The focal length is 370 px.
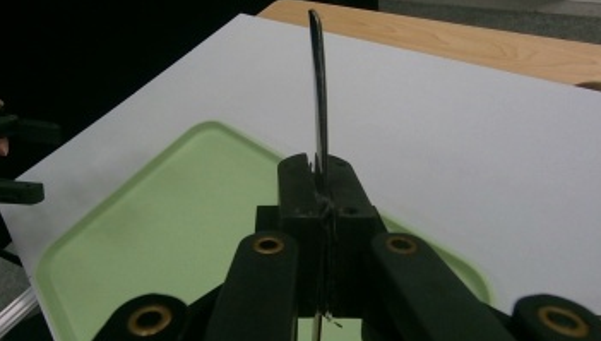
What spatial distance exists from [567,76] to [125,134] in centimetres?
54.5

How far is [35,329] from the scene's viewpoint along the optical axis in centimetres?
44.4

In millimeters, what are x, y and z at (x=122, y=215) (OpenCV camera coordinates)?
(-205, 51, 417)

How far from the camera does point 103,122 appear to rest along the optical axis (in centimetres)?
55.3

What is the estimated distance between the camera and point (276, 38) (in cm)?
57.8

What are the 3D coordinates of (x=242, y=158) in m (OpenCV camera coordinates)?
(-0.067, -0.014, 0.423)

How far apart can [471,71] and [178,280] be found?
37.8cm

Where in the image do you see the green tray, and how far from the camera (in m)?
(177, 223), 0.388 m

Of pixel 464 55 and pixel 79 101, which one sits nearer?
pixel 464 55

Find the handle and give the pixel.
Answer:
[321,88]

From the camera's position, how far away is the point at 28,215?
462 mm

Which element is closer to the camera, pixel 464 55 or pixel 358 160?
pixel 358 160

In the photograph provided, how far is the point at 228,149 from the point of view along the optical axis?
43.8 centimetres

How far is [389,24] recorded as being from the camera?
0.557m

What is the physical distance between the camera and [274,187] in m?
0.383

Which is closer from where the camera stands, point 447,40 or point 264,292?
point 264,292

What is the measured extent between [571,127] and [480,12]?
1.419m

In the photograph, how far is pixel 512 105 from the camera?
1.228ft

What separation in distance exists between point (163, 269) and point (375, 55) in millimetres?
360
